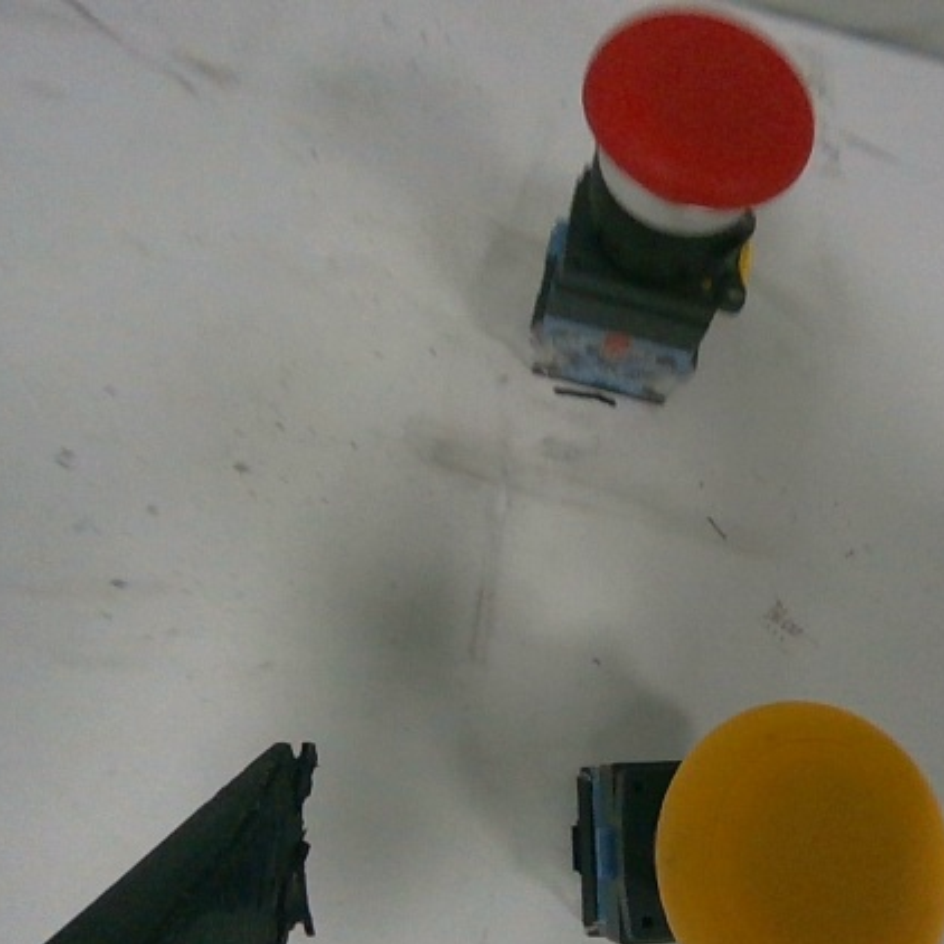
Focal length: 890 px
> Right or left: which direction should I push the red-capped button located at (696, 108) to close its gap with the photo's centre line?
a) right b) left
b
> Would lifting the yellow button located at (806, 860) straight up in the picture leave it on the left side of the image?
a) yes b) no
b
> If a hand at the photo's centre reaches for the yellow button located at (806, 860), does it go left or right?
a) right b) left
a
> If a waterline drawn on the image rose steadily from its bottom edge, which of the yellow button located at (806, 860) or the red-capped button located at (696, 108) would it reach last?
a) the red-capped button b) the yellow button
a
